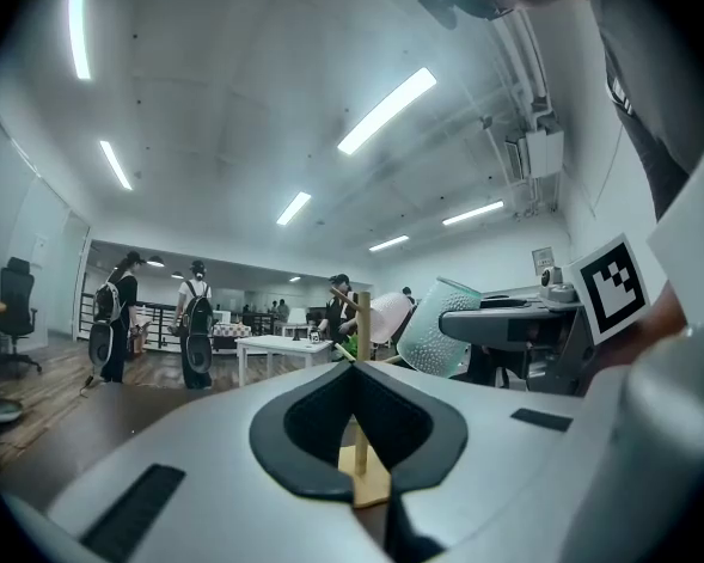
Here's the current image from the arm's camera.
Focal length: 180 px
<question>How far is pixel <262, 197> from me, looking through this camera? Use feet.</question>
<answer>about 11.7 ft</answer>
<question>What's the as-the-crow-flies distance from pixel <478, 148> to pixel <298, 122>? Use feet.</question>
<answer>about 9.2 ft</answer>
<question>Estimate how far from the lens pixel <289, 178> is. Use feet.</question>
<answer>about 10.3 ft</answer>
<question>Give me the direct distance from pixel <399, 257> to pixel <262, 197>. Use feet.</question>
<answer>about 14.0 ft</answer>
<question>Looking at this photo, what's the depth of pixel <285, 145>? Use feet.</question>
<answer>about 7.9 ft</answer>
